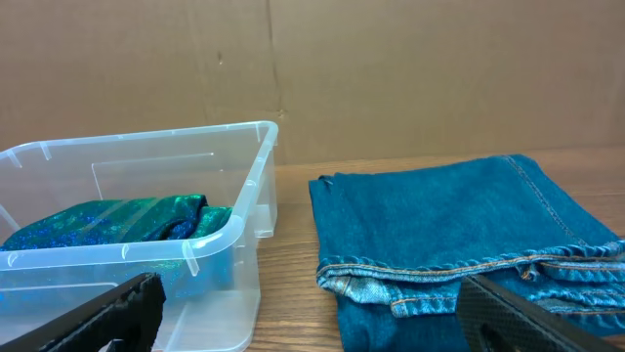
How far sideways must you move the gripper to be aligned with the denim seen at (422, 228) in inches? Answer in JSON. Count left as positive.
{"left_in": -4.7}
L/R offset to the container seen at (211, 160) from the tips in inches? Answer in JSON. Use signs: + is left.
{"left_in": 5.8}
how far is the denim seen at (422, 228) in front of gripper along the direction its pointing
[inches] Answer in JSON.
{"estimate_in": 8.3}
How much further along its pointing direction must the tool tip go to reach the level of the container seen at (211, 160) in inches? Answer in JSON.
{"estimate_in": 14.1}
